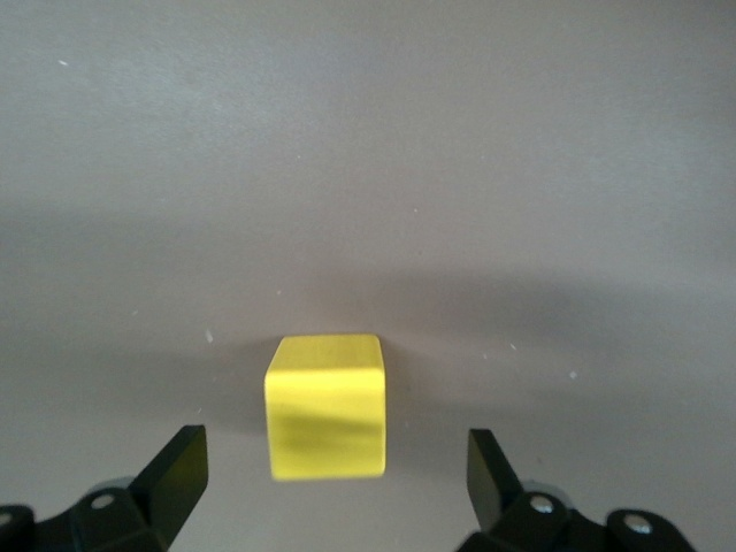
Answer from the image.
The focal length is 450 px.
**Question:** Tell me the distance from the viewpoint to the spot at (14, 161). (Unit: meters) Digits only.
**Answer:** 0.209

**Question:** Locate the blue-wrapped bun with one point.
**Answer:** not in view

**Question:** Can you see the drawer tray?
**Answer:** no

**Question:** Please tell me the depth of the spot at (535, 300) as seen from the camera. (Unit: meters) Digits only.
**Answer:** 0.224

